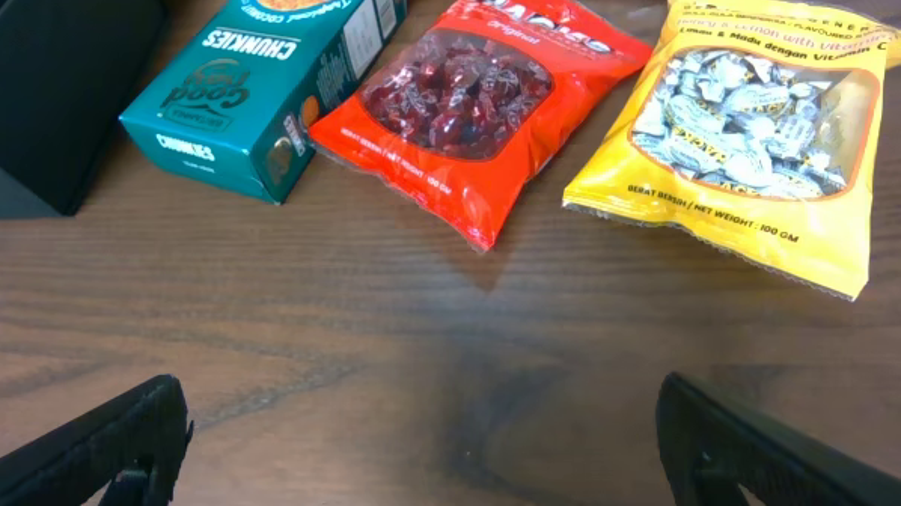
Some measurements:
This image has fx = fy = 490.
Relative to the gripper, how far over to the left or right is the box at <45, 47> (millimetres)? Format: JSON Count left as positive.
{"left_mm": 186}
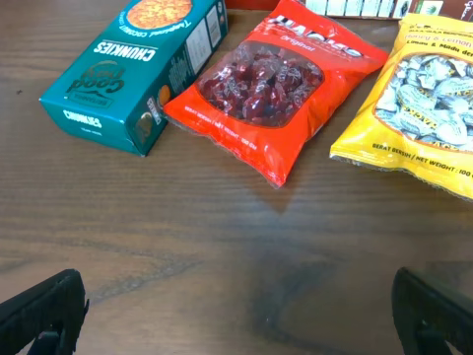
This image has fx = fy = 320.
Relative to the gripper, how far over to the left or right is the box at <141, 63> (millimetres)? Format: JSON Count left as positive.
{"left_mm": 69}
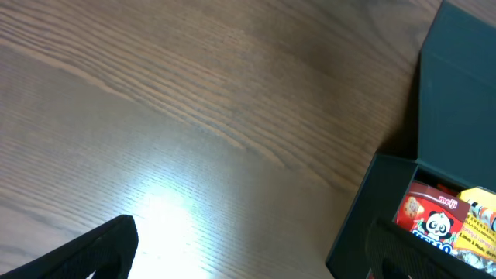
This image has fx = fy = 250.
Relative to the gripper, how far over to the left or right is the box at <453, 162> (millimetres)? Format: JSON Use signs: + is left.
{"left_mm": -245}
